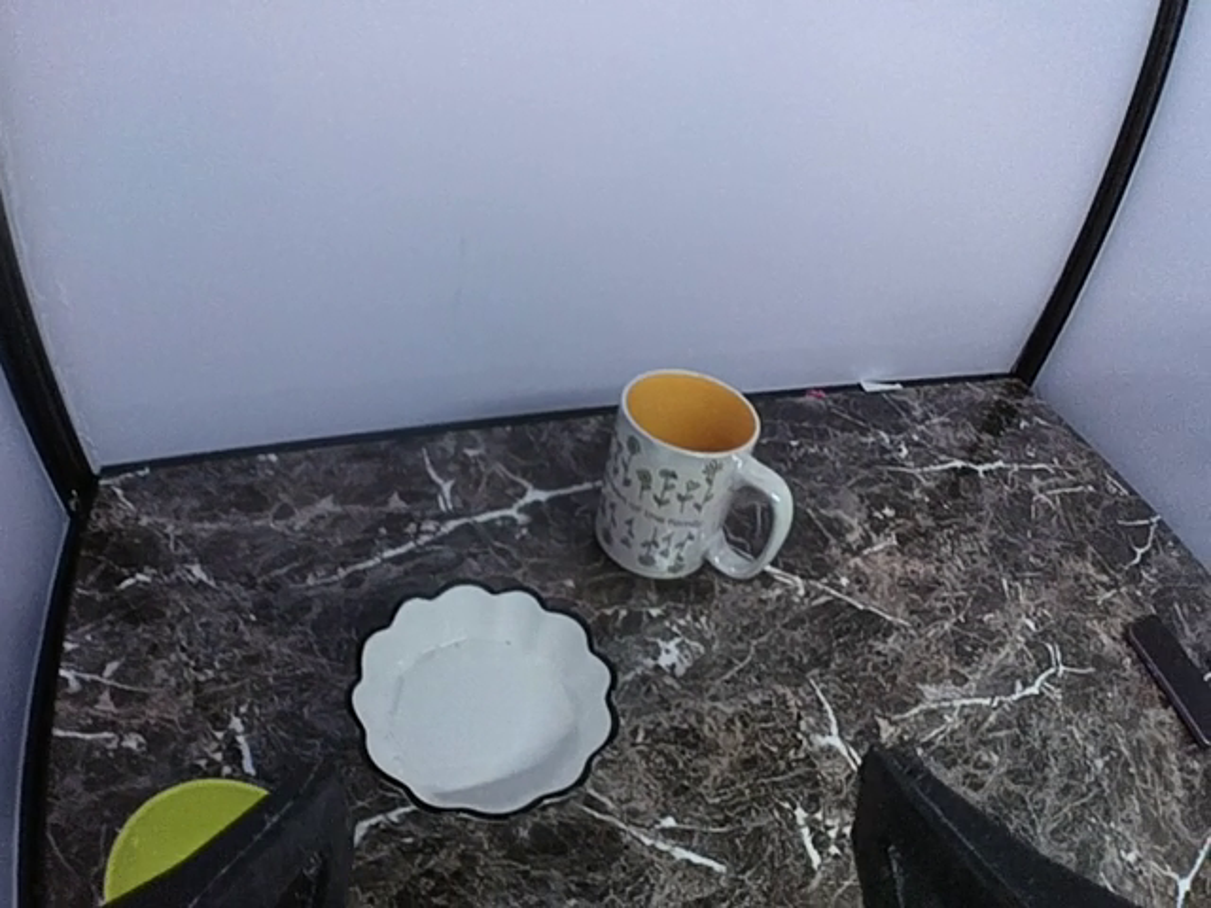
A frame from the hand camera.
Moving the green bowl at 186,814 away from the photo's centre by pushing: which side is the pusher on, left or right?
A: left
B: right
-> B
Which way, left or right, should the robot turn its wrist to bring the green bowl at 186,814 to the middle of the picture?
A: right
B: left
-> B
